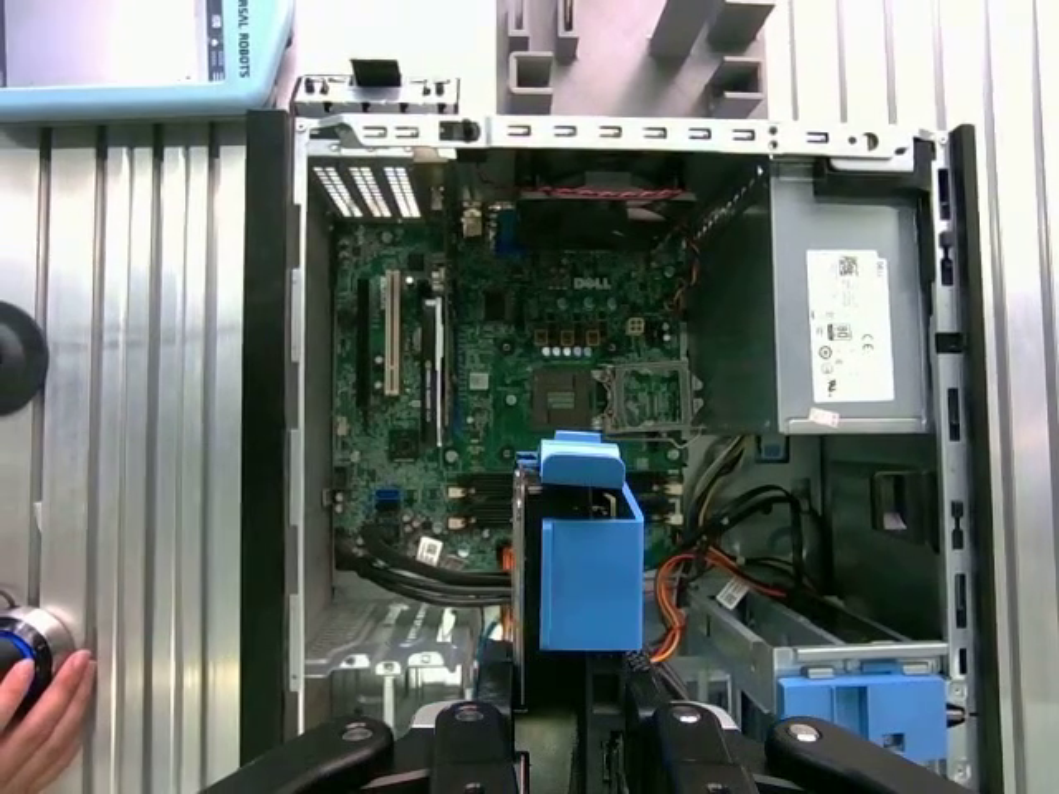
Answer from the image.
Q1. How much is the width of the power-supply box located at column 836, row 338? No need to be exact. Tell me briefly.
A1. Best guess: 0.14 meters.

